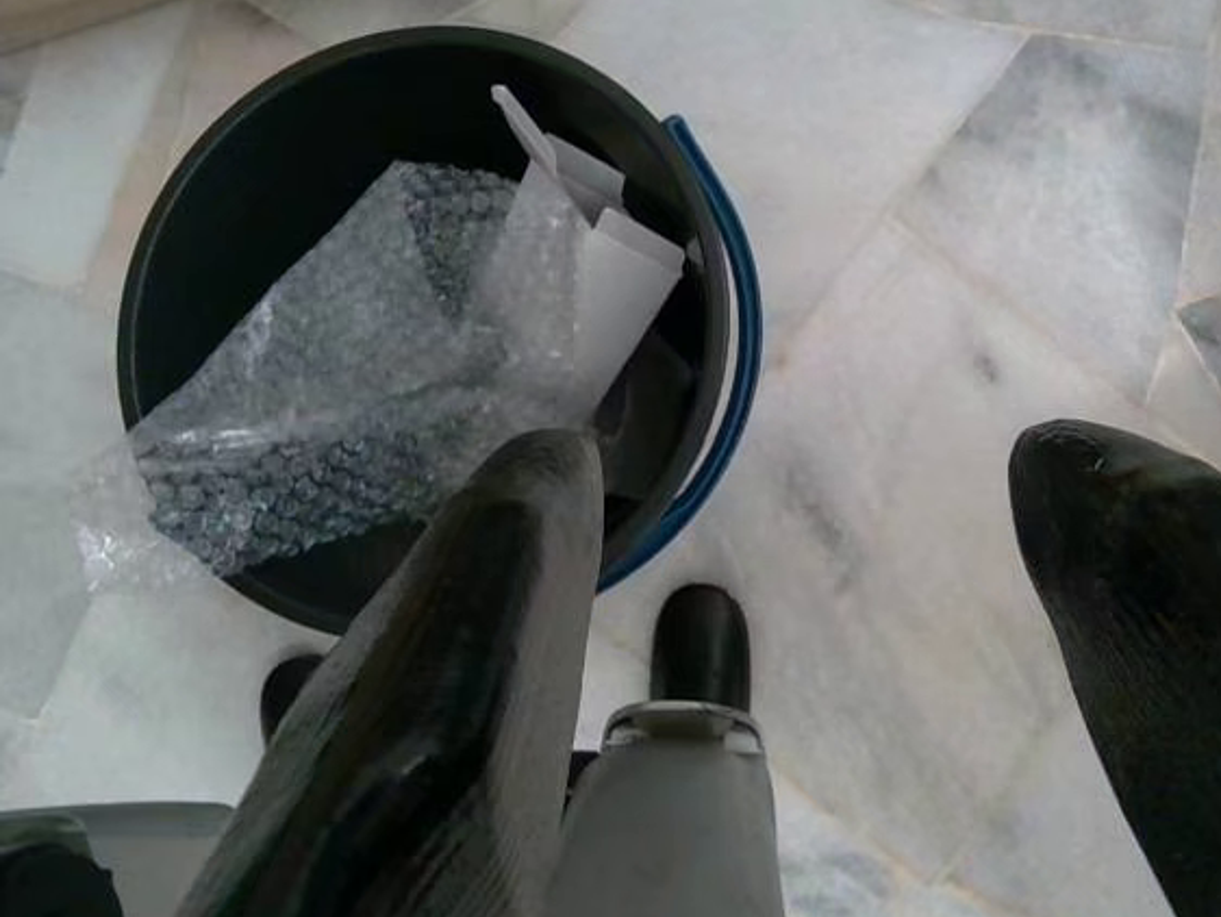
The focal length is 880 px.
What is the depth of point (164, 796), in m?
0.63
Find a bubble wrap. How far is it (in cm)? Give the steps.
Position in the image: (413, 344)
Edges: (215, 571), (573, 207)
Size in the image = √((573 - 215)² + (571 - 207)²) = 511 px
Physical size ≈ 22.8 cm
Depth = focal length · physical size / size in the image = 880 · 22.8 / 511 = 39.3 cm
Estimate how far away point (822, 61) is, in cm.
67.9
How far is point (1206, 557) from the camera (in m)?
0.07
